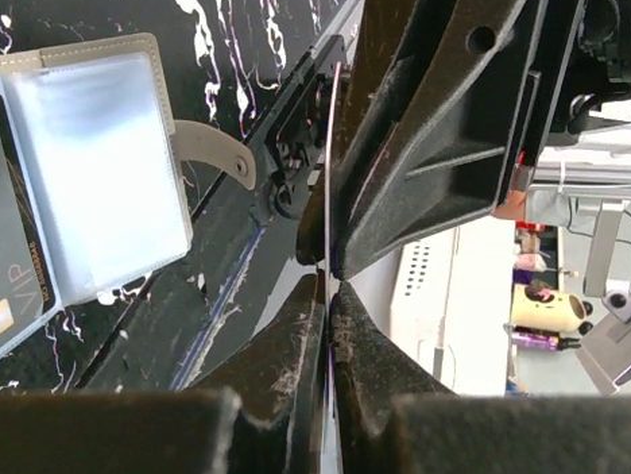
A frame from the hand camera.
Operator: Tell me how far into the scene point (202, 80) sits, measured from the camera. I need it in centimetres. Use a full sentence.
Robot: Along the camera's viewing axis, point (202, 80) is 35.4 centimetres out.
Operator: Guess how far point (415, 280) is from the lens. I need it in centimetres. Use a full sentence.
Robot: Point (415, 280) is at a depth of 89.3 centimetres.
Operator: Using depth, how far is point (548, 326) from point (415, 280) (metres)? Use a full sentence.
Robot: A string stretched from point (548, 326) to point (415, 280) would measure 2.359 metres.
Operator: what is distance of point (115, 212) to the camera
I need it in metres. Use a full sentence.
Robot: From the lens, point (115, 212) is about 0.251 metres away.
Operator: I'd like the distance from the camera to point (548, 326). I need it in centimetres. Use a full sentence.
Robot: The camera is separated from point (548, 326) by 297.2 centimetres.
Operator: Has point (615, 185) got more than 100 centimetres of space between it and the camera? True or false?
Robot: False
